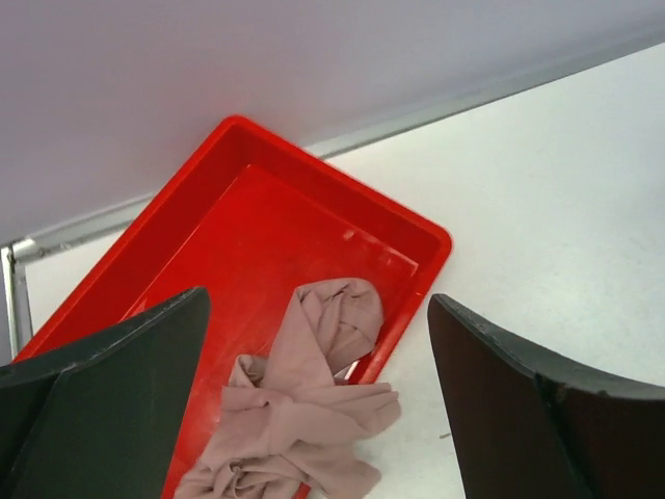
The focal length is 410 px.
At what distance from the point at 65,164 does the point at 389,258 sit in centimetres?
37.1

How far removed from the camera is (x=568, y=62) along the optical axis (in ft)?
1.892

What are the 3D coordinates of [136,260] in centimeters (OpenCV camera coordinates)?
(-20.7, 0.7, 43.4)

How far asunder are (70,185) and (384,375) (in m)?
0.416

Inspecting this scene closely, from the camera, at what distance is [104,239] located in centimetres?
50.7

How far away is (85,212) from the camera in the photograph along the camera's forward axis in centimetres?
51.9

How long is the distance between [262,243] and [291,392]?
0.636 ft

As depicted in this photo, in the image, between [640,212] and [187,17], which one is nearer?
[187,17]

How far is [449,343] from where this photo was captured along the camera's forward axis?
0.123 metres

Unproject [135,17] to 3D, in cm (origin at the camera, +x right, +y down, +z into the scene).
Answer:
(-15.6, -19.0, 32.3)

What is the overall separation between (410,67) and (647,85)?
1.129 ft

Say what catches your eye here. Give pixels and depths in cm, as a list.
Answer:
- red tray [260,208]: 50.4 cm

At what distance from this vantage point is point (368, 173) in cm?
52.3

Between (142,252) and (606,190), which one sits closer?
(142,252)

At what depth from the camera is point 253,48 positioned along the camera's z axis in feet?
1.279

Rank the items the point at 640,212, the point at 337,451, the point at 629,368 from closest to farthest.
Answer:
the point at 337,451 → the point at 629,368 → the point at 640,212

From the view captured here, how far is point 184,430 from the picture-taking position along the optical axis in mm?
420

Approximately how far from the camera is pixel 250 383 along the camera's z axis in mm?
390
